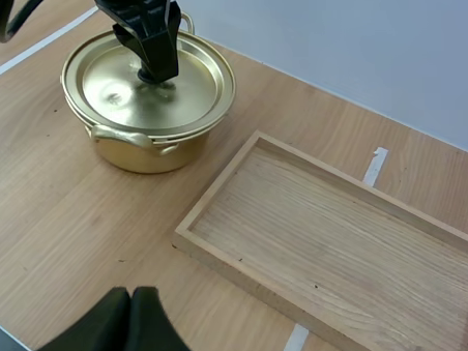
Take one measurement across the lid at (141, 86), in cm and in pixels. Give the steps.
True size ≈ 16.6 cm
Endpoints: (63, 86), (234, 86)
Size in pixels = 234 - 63 = 171 px
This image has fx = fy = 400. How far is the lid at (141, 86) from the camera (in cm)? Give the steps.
Distance = focal length × true size / size in pixels = 400 × 16.6 / 171 = 38.8 cm
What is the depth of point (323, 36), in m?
0.48
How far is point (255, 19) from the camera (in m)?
0.51
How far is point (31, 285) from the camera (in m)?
0.34
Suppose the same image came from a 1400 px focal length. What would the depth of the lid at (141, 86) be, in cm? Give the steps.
Distance = focal length × true size / size in pixels = 1400 × 16.6 / 171 = 135.9 cm
